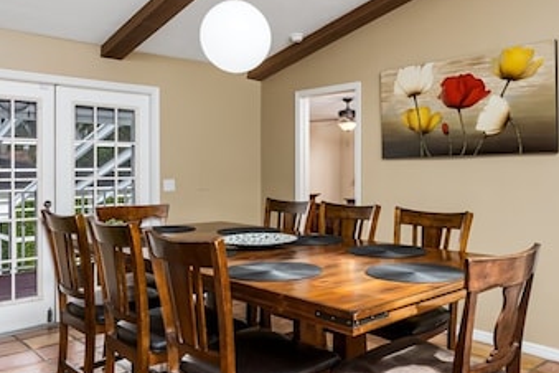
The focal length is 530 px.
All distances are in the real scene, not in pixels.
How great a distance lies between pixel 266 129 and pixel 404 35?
1928 mm

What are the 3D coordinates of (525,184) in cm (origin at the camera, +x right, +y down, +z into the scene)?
(166, -2, 343)

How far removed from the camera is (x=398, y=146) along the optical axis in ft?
13.8

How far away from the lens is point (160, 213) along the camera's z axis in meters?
3.91

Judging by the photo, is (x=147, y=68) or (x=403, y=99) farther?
(x=147, y=68)

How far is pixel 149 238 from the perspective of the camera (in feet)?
6.01

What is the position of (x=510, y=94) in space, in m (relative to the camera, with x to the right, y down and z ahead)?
(1.56, -0.62, 3.45)

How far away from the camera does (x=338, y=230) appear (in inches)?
134

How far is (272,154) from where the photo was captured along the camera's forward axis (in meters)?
5.55

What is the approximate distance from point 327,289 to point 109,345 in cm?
109

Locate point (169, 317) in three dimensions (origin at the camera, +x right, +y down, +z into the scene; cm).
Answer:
(-36, 44, 185)

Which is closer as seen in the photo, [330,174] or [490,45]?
[490,45]

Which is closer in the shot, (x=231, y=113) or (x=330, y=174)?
(x=231, y=113)

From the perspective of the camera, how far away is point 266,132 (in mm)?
5615

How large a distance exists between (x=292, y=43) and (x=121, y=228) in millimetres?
3322

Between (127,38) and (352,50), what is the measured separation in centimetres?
182

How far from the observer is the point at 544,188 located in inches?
131

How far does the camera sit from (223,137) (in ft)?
17.7

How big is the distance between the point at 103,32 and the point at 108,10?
352mm

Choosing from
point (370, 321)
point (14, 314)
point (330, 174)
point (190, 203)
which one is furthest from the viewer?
point (330, 174)

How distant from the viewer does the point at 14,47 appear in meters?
4.25

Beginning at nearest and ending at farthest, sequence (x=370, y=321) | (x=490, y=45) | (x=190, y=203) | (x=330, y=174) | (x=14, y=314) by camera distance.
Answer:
(x=370, y=321)
(x=490, y=45)
(x=14, y=314)
(x=190, y=203)
(x=330, y=174)

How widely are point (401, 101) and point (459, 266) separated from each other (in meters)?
2.28
